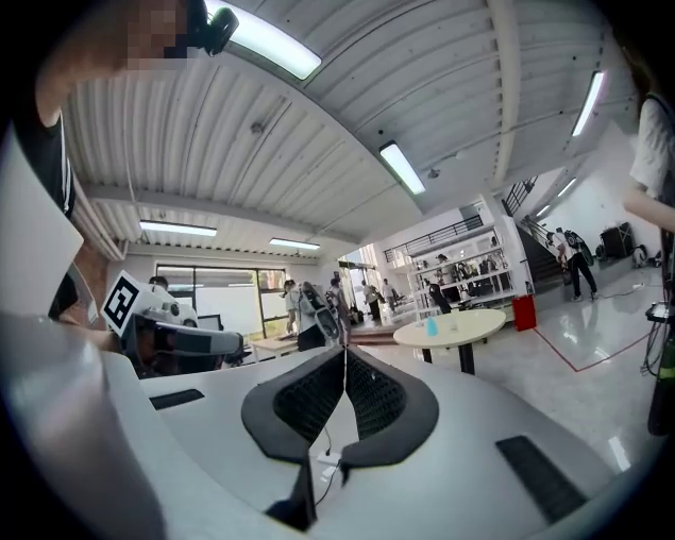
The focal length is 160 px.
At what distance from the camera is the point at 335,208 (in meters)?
2.955

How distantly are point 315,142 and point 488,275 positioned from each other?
3361mm

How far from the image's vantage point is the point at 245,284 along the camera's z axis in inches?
163.88

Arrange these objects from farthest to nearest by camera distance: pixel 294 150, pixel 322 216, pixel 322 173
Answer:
pixel 322 216 → pixel 322 173 → pixel 294 150

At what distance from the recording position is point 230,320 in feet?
11.997

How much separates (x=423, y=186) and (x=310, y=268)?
14.214ft

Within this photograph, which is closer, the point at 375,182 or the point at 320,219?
the point at 375,182

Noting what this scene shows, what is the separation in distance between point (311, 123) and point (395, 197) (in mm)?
2085

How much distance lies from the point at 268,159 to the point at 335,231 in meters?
2.420

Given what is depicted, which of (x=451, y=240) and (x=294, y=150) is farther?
(x=451, y=240)

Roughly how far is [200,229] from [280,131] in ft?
5.937

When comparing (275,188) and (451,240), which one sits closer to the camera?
(275,188)

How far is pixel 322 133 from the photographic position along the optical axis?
1420 mm

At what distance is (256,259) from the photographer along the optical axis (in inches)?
165.25

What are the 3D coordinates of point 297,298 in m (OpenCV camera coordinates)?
(-0.535, 0.373, 2.076)

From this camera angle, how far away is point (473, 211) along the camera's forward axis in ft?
21.329

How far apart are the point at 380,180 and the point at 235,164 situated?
206.5 cm

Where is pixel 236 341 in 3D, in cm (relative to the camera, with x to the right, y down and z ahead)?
(-11.5, 8.2, 15.8)

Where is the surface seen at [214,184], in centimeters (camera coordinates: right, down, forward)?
(-166.8, -114.5, 171.3)

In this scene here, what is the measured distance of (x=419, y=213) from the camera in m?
3.256

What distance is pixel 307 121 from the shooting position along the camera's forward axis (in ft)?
4.118

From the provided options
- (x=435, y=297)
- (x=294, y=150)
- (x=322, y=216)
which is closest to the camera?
(x=294, y=150)

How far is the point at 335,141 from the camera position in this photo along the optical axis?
155.2 centimetres
